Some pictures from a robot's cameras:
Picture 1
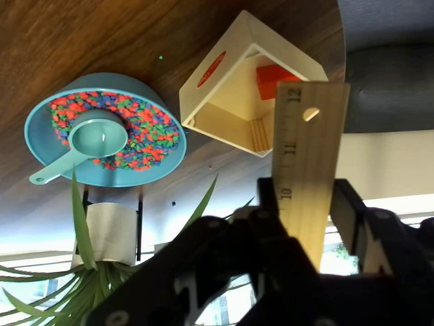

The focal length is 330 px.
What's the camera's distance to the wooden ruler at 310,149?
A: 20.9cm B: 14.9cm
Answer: B
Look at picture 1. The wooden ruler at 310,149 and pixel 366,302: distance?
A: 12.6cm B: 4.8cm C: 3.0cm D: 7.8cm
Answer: D
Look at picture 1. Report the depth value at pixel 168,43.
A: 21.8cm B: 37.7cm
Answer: B
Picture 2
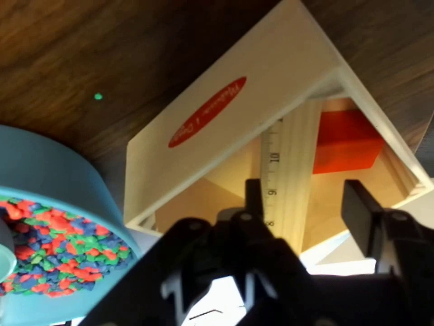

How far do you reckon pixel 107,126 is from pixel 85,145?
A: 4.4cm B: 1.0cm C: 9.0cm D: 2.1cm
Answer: D
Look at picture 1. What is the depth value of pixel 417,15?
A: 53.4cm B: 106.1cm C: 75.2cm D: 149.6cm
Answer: B
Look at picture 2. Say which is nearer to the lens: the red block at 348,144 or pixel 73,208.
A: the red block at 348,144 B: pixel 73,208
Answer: B
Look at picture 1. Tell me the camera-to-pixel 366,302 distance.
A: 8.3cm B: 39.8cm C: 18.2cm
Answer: A
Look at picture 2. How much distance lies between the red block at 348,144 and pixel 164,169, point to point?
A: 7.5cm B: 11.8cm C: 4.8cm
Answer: B
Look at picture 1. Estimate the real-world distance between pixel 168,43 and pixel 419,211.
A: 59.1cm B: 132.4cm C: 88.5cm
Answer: B
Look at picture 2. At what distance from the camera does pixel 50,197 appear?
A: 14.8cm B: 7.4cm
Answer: A
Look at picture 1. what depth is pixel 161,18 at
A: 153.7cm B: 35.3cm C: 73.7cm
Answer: B
